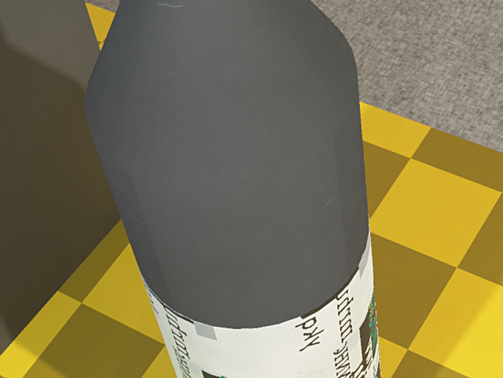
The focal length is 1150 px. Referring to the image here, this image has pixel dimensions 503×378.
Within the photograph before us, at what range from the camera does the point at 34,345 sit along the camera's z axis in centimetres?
59.3

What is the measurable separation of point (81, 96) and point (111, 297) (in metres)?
0.111

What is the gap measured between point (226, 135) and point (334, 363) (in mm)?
137

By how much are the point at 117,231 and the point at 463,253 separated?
0.187m

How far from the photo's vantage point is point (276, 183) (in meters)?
0.343

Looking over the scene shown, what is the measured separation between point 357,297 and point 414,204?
0.670 feet

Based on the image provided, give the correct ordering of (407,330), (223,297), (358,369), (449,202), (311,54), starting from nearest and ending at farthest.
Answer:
(311,54) → (223,297) → (358,369) → (407,330) → (449,202)

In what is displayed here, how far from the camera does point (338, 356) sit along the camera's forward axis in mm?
436

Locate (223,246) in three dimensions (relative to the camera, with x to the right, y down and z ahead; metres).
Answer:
(-0.009, 0.018, 0.363)

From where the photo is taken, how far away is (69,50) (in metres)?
0.542

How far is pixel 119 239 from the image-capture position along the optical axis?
63.0 cm

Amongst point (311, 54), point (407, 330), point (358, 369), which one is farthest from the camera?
point (407, 330)

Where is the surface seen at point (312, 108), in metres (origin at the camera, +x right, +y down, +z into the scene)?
(0.018, -0.024, 0.342)

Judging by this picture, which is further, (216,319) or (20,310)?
(20,310)

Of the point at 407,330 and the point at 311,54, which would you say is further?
the point at 407,330

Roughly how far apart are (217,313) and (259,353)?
29 mm

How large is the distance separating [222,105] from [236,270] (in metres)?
0.066

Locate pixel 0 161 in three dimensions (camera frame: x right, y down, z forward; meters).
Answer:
(-0.116, -0.013, 0.531)

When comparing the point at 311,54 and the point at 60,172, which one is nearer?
the point at 311,54

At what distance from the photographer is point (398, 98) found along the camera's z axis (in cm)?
179.6

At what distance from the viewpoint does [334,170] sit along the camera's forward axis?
35.9 centimetres

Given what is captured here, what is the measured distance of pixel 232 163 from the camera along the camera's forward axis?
33.7cm

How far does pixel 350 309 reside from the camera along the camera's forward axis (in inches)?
16.60
